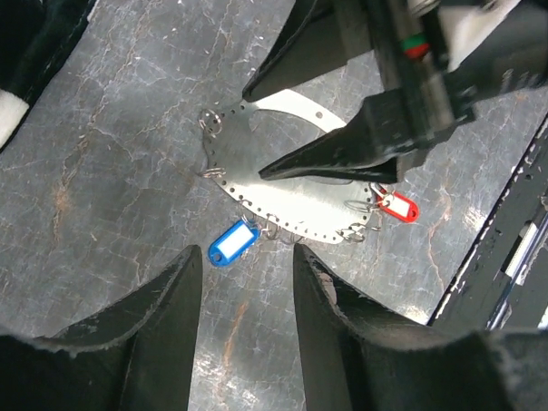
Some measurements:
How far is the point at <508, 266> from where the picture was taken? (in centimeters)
I'd estimate 43.2 centimeters.

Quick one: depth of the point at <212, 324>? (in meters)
The camera is 0.320 meters from the point at <212, 324>.

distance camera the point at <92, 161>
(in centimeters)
About 29.6 centimeters.

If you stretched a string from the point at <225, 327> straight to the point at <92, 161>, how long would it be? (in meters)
Approximately 0.171 meters.

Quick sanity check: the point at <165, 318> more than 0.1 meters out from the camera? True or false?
false

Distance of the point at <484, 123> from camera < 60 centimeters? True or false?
true

